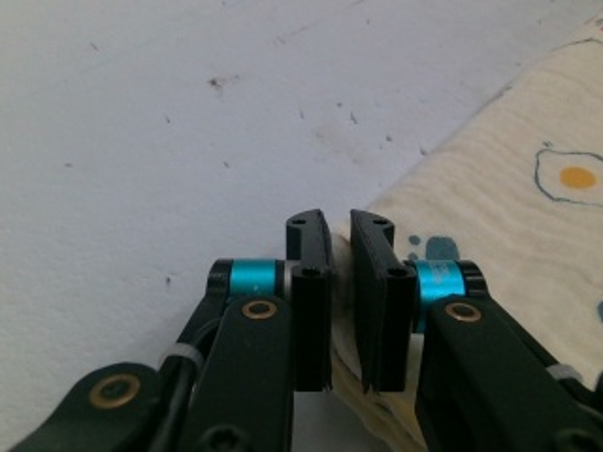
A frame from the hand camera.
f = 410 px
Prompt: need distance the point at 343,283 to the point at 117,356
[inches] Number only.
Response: 2.6

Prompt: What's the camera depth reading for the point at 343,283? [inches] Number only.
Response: 3.9

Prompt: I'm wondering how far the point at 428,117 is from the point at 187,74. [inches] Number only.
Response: 4.1

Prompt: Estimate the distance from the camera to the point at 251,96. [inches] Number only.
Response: 6.6

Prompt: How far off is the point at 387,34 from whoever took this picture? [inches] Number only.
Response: 7.8

